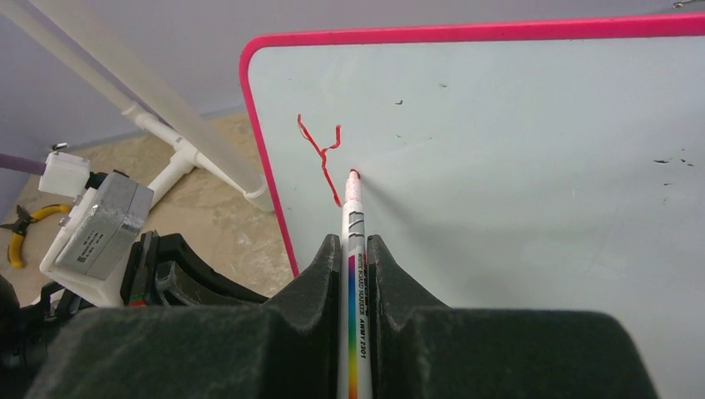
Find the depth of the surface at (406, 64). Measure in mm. 151 mm
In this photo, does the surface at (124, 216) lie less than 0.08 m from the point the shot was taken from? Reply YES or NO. NO
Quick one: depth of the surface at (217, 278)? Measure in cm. 26.0 cm
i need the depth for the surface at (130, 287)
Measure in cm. 20.7 cm
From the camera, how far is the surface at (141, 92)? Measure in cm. 29.4 cm
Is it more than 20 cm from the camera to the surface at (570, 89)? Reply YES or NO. NO
